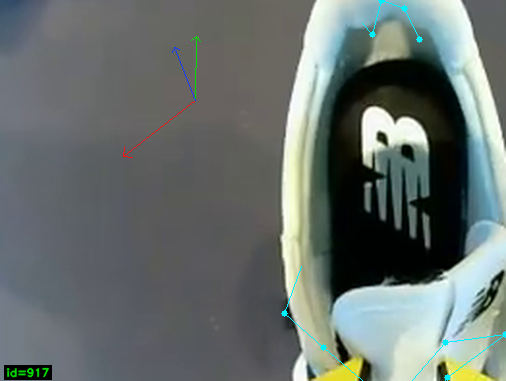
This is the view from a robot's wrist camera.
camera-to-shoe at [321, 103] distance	12.9 cm.
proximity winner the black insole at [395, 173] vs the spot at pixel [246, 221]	The black insole at [395, 173].
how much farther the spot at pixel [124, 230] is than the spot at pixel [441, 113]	9.7 cm.
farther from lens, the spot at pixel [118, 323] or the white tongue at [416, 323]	The spot at pixel [118, 323].
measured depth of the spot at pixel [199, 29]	23.9 cm.
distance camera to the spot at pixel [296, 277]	11.7 cm.
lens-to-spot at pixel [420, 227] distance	15.8 cm.
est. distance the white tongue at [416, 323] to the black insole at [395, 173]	8.0 cm.
